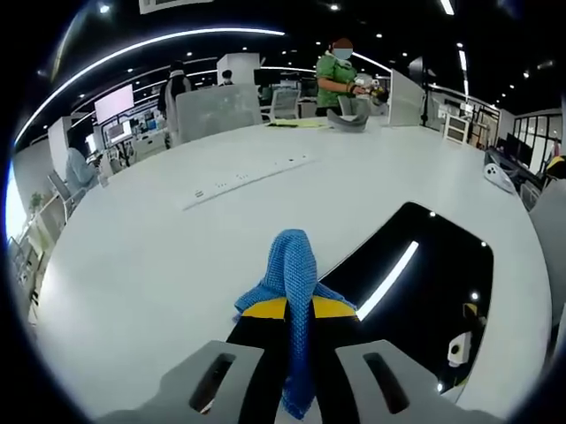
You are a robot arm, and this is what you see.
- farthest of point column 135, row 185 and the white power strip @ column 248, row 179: Point column 135, row 185
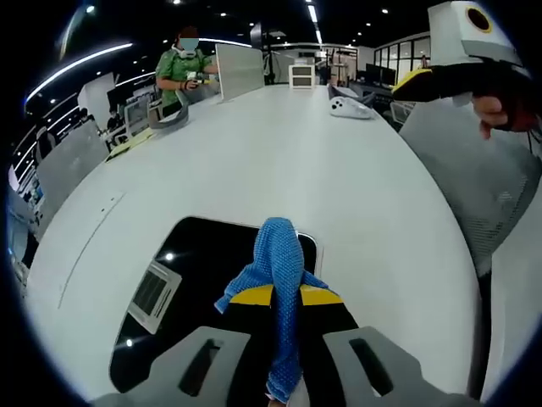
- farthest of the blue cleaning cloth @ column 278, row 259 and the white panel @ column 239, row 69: The white panel
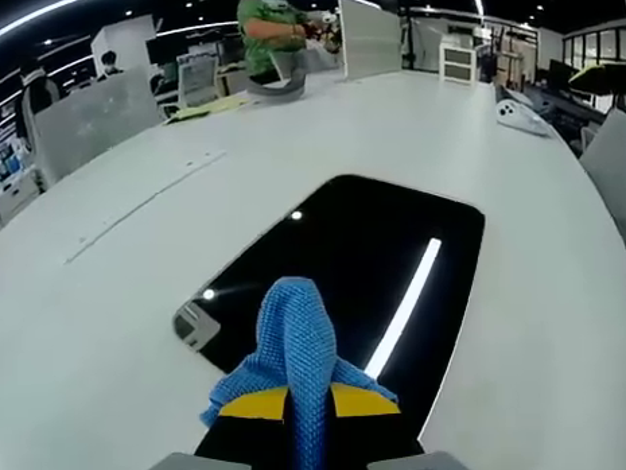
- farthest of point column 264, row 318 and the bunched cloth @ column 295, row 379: Point column 264, row 318
